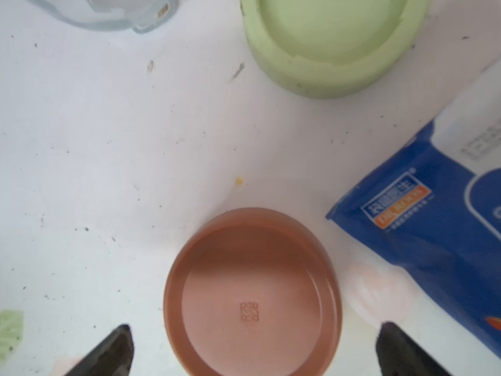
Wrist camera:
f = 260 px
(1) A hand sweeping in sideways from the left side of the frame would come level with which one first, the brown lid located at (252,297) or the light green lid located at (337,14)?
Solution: The brown lid
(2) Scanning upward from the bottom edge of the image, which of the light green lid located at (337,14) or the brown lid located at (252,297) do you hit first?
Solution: The brown lid
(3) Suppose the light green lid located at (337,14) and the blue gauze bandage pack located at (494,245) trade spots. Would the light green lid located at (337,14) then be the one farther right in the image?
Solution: Yes
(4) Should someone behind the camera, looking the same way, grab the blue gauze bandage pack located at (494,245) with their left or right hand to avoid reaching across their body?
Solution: Right
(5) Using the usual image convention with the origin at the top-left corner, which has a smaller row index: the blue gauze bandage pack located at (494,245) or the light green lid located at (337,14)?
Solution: The light green lid
